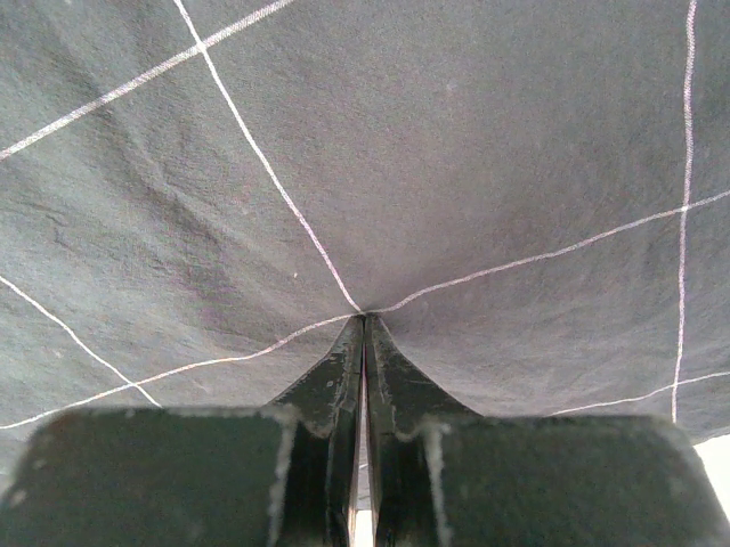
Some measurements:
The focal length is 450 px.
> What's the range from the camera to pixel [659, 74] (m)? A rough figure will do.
~0.10 m
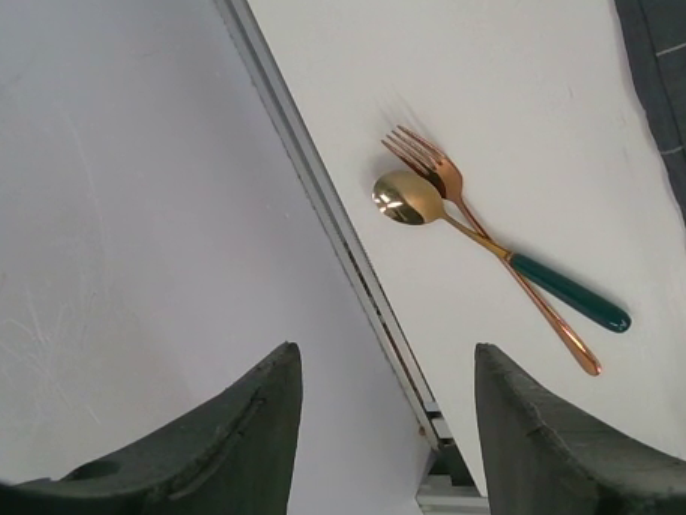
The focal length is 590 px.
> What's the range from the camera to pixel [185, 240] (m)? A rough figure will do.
~0.41 m
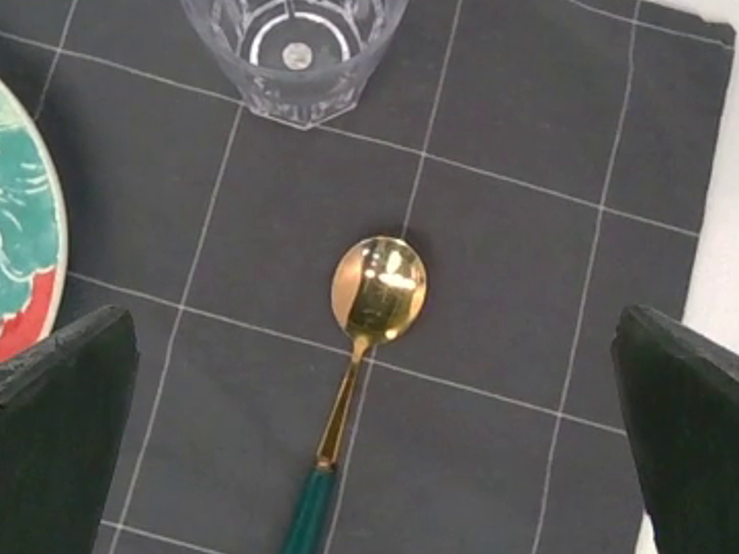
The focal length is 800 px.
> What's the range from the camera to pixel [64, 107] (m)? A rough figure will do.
~0.36 m
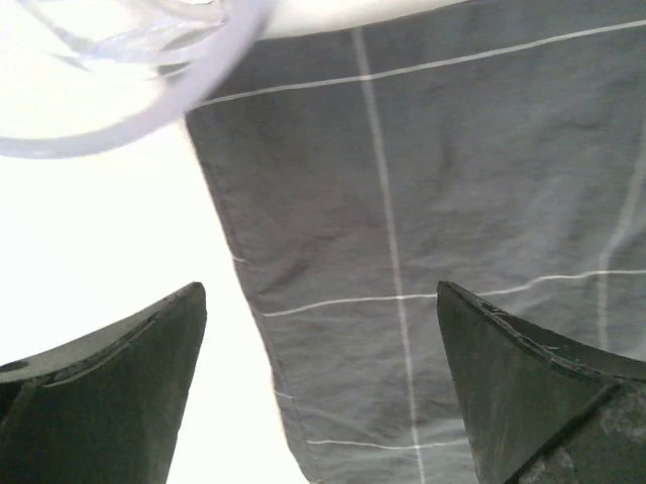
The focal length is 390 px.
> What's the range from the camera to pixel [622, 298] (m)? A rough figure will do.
~0.17 m
